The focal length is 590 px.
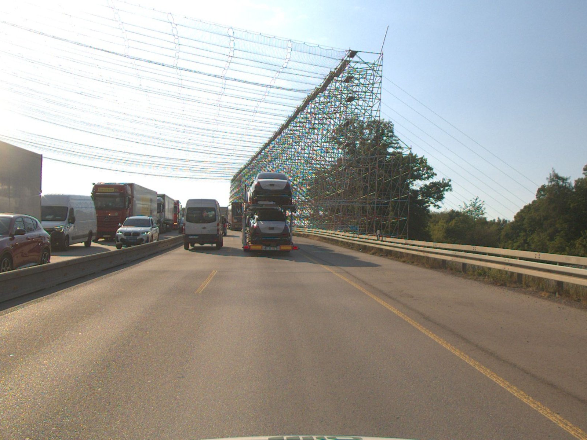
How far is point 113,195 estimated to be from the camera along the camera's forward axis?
132 ft

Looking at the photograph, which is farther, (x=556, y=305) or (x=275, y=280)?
(x=275, y=280)

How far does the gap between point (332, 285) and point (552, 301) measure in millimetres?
4948

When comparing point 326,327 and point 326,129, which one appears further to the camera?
point 326,129

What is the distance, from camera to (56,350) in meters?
6.89

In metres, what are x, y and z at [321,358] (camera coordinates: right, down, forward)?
(0.32, 1.50, 6.75)

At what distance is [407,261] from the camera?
24.4 metres

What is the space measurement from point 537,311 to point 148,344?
6.86m

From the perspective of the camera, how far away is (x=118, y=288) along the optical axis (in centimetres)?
1329

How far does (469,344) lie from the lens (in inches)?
297

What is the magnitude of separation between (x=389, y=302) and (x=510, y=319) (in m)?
2.46

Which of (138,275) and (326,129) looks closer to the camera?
(138,275)

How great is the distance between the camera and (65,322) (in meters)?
8.79

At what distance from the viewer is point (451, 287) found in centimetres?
1431

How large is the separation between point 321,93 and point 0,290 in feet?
199

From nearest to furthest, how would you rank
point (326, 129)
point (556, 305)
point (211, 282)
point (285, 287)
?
point (556, 305)
point (285, 287)
point (211, 282)
point (326, 129)

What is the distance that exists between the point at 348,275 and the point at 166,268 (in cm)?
599

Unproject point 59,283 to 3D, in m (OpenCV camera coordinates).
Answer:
(-5.42, 1.40, 13.64)

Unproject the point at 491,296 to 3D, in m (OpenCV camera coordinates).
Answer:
(4.17, 1.55, 12.56)

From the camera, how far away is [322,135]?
207 feet

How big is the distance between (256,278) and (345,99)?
3987 cm

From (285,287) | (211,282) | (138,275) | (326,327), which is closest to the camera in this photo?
(326,327)

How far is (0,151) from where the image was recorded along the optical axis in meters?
19.8
